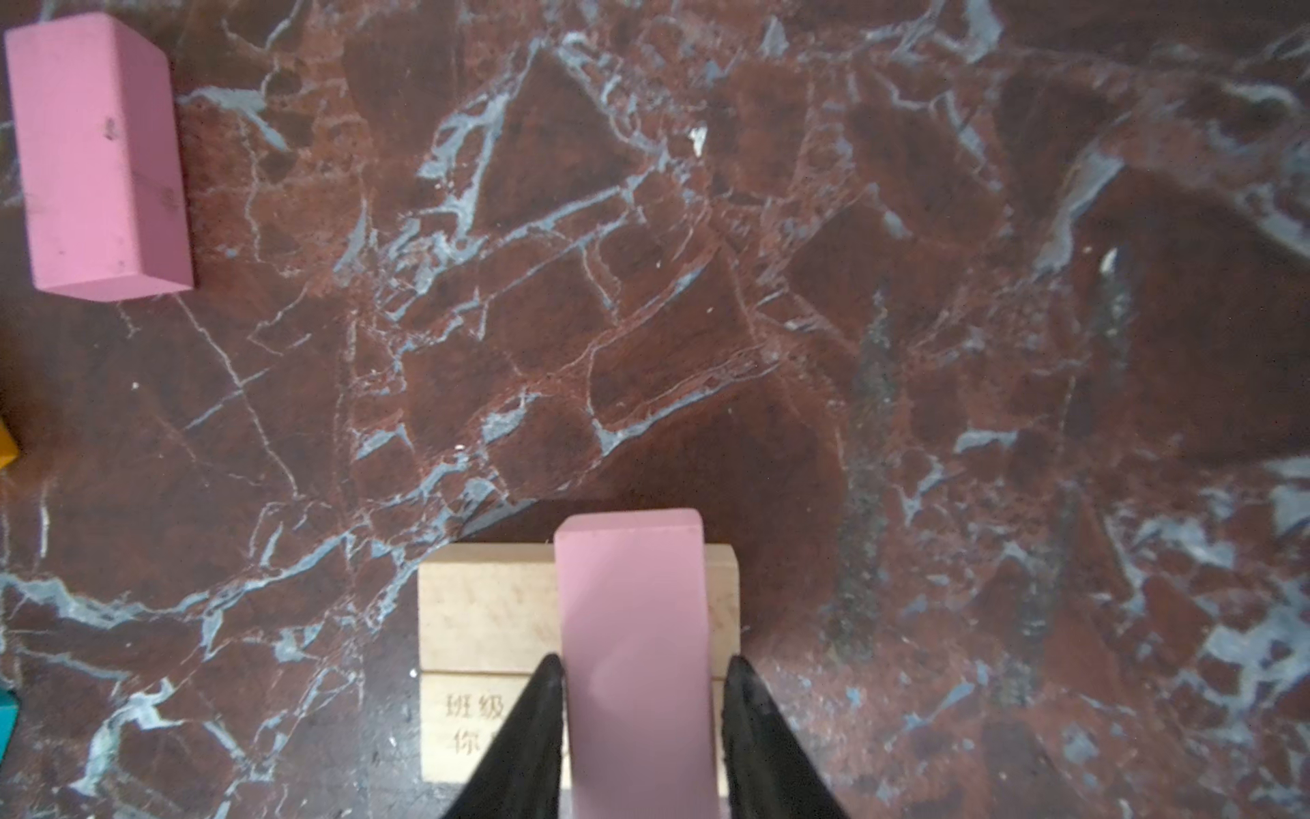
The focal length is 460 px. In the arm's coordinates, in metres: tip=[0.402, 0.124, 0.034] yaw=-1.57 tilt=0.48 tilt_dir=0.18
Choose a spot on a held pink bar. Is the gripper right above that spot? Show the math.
Held pink bar: pixel (635, 602)
Spot straight below the gripper: (633, 676)
Gap right in the image ≈ 0.001 m
Gap up in the image ≈ 0.017 m
Image right, in the arm's axes = (cos(yaw), sin(yaw)) = (cos(-1.57), sin(-1.57)) = (0.001, -1.000)
Image up, in the arm's axes = (-sin(yaw), cos(yaw)) = (1.000, 0.001)
Move = gap right * image right + gap up * image up = 0.001 * (0.001, -1.000) + 0.017 * (1.000, 0.001) = (0.017, -0.001) m
New position = tip + move = (0.402, 0.124) + (0.017, -0.001) = (0.419, 0.123) m
Length of the move = sqrt(0.017^2 + (-0.001)^2) = 0.017 m
Lined up (within 0.02 m)? 0.017 < 0.02, so yes
